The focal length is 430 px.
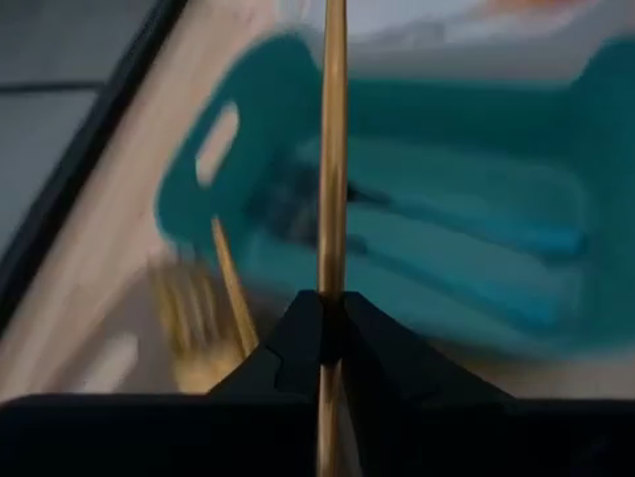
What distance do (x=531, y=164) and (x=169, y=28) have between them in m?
0.351

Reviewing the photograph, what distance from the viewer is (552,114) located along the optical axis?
21.2cm

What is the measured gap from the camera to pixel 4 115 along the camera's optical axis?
6.674 feet

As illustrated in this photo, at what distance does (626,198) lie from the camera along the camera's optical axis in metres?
0.184

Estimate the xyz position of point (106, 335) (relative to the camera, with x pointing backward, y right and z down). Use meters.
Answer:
(-0.245, -0.124, 0.057)

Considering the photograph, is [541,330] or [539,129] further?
[539,129]

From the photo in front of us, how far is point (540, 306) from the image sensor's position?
0.200 meters

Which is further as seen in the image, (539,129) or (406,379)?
(539,129)

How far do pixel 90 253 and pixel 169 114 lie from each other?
13.0 cm

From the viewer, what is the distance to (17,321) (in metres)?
0.270

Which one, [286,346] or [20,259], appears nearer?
[286,346]

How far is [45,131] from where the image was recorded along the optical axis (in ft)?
6.181

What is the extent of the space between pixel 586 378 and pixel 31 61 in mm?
2868

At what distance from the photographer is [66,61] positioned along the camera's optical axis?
7.132ft

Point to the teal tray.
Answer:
[613,318]

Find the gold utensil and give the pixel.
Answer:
[334, 159]

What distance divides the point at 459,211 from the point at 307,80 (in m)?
0.114

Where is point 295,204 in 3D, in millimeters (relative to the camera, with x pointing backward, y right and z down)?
(-253, -13, -20)

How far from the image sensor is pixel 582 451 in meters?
0.037
